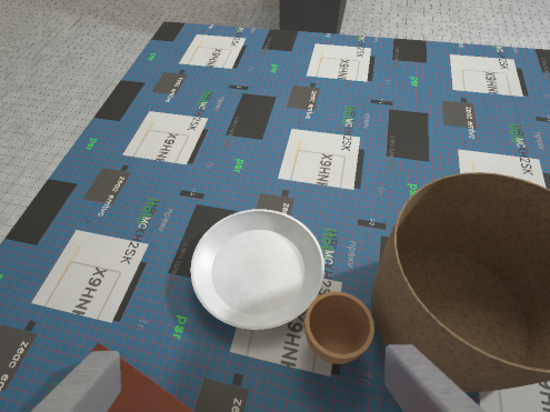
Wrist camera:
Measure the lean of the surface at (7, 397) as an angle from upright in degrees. 90 degrees.
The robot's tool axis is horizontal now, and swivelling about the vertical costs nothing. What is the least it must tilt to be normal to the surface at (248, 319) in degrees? 53 degrees.
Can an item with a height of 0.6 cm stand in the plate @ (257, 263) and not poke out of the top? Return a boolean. True
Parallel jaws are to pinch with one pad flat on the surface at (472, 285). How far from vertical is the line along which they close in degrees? 0 degrees.
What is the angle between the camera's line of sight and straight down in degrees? 36 degrees.
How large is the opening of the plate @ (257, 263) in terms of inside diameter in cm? 12.9 cm.
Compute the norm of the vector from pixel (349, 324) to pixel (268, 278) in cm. 8.9 cm.
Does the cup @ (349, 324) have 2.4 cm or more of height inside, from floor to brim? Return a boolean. True
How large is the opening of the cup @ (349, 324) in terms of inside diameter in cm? 4.9 cm.
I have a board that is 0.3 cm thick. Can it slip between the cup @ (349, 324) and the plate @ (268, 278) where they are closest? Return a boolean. True
